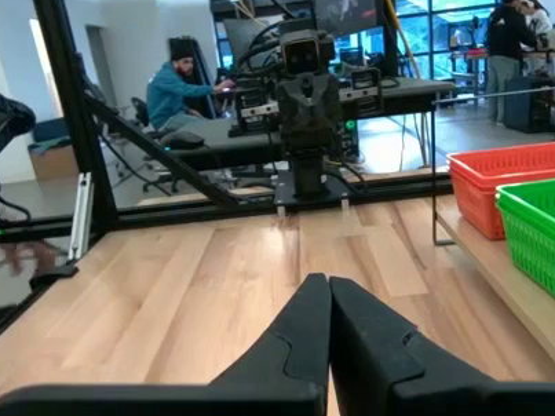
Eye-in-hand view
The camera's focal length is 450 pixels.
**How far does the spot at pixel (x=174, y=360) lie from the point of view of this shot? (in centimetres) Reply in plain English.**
Estimated at 40.9 cm.

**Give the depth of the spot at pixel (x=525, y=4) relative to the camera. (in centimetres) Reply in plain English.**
Roughly 371.1 cm from the viewpoint.

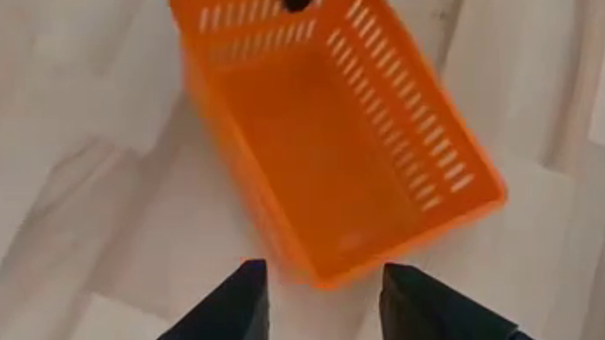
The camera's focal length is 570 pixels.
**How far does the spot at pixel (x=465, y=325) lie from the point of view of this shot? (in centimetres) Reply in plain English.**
Estimated at 7.8 cm.

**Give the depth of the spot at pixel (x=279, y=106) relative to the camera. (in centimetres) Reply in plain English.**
Roughly 32.6 cm from the viewpoint.

